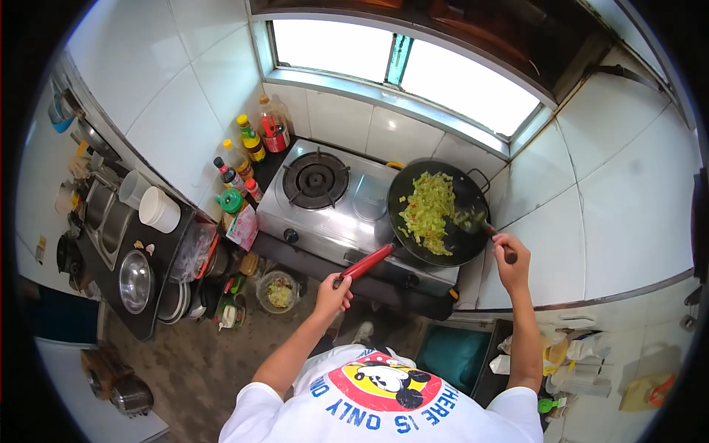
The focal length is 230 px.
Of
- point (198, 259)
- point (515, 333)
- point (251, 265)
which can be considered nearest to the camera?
point (515, 333)

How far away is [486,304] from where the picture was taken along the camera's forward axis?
0.612 m

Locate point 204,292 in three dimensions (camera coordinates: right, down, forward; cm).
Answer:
(-75.1, 32.1, 85.0)

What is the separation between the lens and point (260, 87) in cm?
68.7

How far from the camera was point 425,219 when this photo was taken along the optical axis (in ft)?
2.284

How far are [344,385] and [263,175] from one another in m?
0.886

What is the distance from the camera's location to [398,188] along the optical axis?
2.220 feet

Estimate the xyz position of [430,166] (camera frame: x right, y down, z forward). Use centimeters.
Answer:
(23.0, -19.9, 72.9)

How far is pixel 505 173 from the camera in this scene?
25.75 inches

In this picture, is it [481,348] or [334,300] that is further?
[481,348]

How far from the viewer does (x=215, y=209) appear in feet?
2.442

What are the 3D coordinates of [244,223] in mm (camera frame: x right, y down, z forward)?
(-390, -6, 681)

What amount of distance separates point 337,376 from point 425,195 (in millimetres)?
599

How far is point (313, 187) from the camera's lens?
2.519ft

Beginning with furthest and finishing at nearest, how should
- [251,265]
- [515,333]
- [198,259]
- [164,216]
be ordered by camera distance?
[251,265]
[198,259]
[164,216]
[515,333]

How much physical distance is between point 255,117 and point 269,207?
14.35 inches

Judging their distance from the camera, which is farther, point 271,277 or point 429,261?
point 271,277

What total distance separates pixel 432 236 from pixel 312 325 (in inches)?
17.60

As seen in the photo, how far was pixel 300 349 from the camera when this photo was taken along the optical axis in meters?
0.398

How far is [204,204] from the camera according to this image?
0.655 meters

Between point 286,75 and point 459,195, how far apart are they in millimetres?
757

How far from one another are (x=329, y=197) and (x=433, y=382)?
597mm

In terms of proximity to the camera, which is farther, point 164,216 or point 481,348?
point 481,348
